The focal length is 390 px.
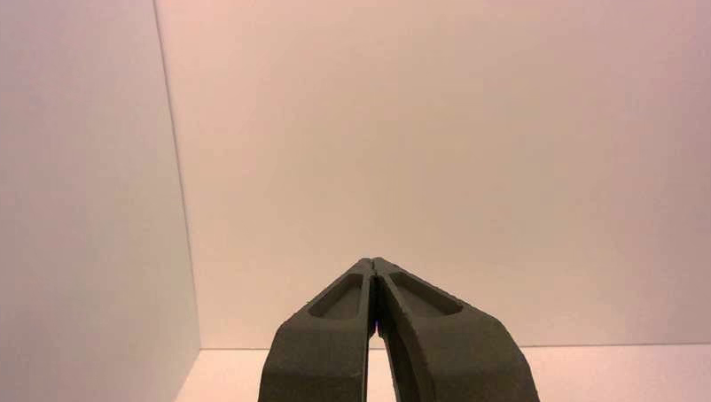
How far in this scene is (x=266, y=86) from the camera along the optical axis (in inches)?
21.48

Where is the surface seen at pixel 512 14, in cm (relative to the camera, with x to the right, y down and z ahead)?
(21.0, -25.0, 51.8)

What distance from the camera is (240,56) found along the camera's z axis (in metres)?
0.535

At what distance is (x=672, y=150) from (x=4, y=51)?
80.2 centimetres

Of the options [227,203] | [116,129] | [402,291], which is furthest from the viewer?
[227,203]

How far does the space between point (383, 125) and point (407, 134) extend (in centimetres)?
3.7

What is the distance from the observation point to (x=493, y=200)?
0.597 m

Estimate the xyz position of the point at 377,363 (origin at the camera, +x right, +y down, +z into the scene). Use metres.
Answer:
(0.036, 0.274, 0.641)

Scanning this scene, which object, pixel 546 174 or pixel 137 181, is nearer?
pixel 137 181

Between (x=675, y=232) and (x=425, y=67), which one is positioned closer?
(x=425, y=67)

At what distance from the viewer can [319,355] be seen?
7.3 centimetres

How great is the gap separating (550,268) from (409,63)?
40.1cm

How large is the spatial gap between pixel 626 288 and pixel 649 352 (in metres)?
0.136

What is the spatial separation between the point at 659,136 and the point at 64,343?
0.792 metres

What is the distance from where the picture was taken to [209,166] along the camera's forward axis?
58.0 centimetres

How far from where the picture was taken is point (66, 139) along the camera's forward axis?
365 mm

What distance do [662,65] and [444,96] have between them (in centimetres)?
30.2

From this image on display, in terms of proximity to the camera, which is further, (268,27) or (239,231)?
(239,231)

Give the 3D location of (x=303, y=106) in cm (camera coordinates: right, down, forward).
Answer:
(-7.5, -13.6, 55.3)

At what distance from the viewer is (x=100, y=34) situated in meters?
0.416

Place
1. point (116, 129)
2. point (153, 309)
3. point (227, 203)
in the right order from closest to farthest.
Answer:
point (116, 129) → point (153, 309) → point (227, 203)

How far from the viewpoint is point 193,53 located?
533 millimetres

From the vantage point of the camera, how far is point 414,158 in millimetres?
576
